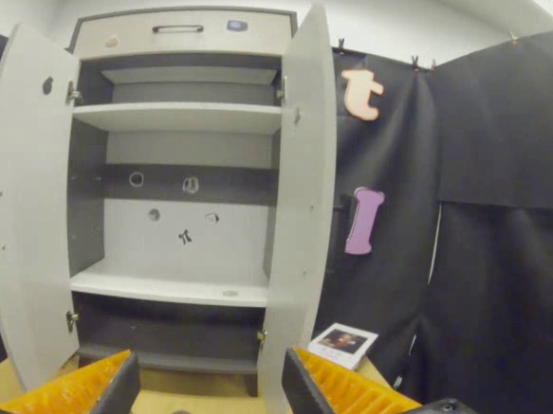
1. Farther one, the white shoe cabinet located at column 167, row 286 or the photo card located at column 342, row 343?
The photo card.
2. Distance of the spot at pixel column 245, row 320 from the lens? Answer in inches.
34.4 in.
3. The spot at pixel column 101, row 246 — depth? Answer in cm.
78.8 cm.
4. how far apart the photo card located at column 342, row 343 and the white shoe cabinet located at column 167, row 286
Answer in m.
0.574 m.
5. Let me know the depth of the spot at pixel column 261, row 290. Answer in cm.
70.0 cm.
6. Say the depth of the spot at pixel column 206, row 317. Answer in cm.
86.4 cm.
